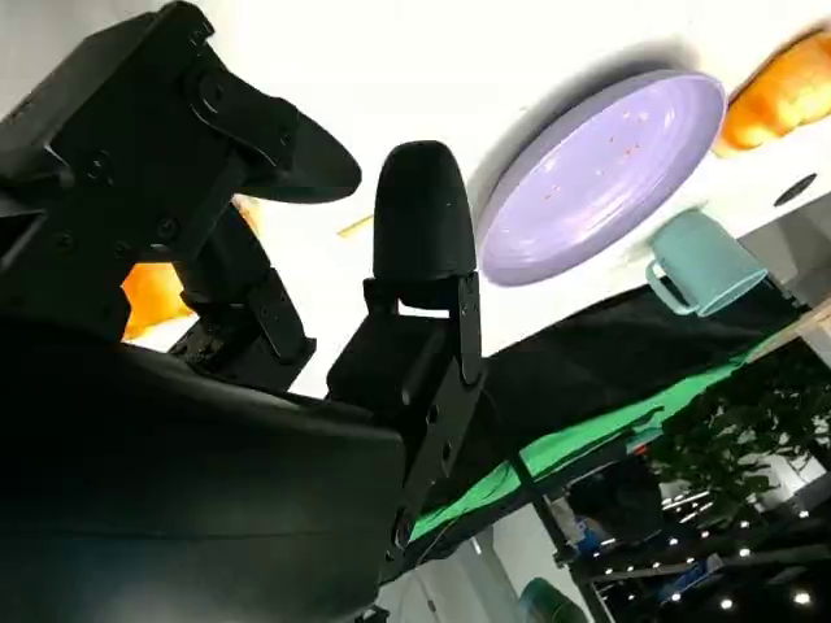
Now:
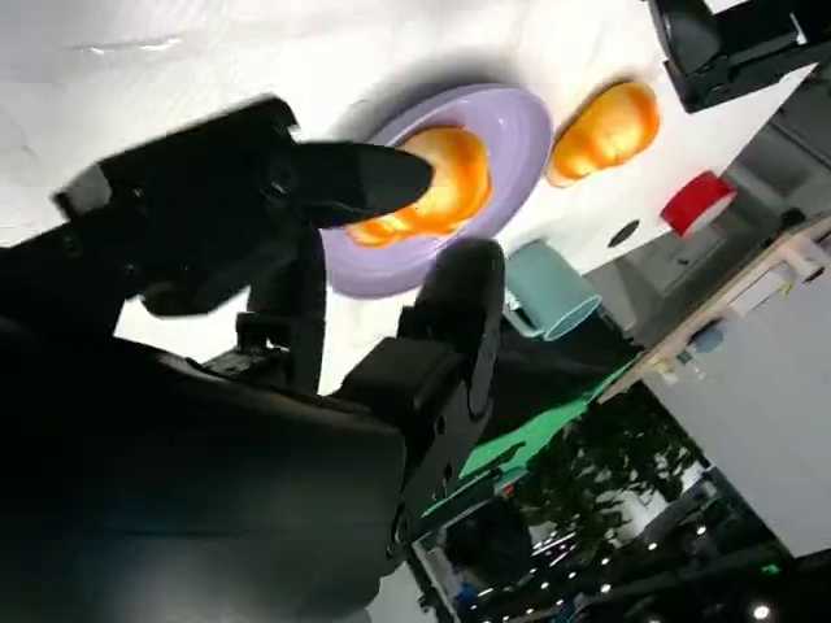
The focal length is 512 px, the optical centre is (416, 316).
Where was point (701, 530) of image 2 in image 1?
out of view
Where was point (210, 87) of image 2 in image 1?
[391, 124]
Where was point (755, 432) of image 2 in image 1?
out of view
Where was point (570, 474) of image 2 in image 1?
[707, 433]
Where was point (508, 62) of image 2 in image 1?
[678, 44]
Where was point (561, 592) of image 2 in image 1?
[692, 551]
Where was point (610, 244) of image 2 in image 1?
[778, 202]
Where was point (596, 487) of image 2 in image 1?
[738, 448]
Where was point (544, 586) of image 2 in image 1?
[673, 542]
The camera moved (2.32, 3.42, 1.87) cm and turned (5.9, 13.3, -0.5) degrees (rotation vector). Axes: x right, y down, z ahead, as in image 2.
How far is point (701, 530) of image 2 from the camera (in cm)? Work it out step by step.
Match in image 1: out of view, so can't triangulate
Depth ~ 463.2 cm
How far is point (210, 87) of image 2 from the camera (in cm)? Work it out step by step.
Match in image 1: (391, 124)
Lens distortion: small
With the camera's turn undone = (391, 124) rotated by (-5.9, -13.3, 0.5) degrees = (273, 175)
Disparity in y = 175 - 87 = 88 px
Pixels from centre = 175 - 316 = -141 px
Depth = (focal length * move down - pixels from centre * move ahead) / disparity = (512 * 3.42 - (-141) * 1.87) / 88 = (1751.04 - (-263.67)) / 88 = 2014.71 / 88 = 22.9 cm
